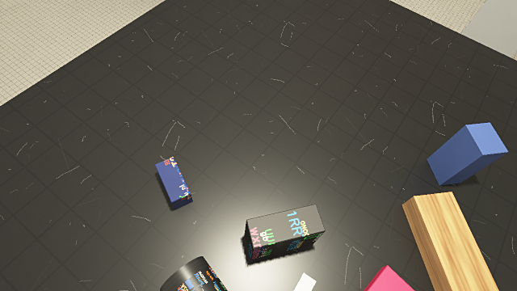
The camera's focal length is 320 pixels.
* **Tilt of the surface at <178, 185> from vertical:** 90 deg
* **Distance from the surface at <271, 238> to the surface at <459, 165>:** 29.1 centimetres
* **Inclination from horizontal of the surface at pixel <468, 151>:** 90 deg
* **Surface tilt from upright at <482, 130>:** 90 deg
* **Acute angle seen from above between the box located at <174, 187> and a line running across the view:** 61 deg
